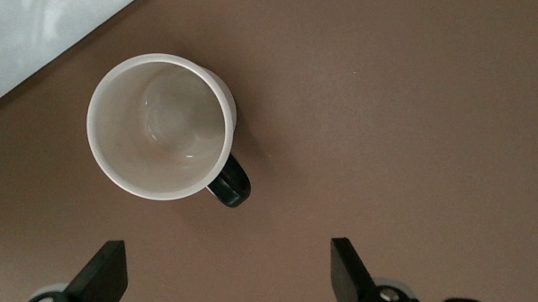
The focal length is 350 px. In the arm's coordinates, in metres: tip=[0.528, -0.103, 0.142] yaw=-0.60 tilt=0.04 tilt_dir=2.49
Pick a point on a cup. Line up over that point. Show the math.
Cup: pixel (161, 119)
Going straight down, the gripper lands at: (241, 187)
Gap right in the image ≈ -0.073 m
Gap up in the image ≈ 0.042 m
Image right, in the arm's axes = (cos(yaw), sin(yaw)) = (cos(-0.60), sin(-0.60)) = (0.825, -0.565)
Image up, in the arm's axes = (-sin(yaw), cos(yaw)) = (0.565, 0.825)
Move = gap right × image right + gap up × image up = -0.073 × (0.825, -0.565) + 0.042 × (0.565, 0.825) = (-0.036, 0.076) m
Target = tip + move = (0.528, -0.103) + (-0.036, 0.076) = (0.492, -0.027) m
Distance to move = √((-0.036)² + 0.076²) = 0.084 m
Lined up to begin with (within 0.02 m)? 0.084 ≥ 0.02, so no
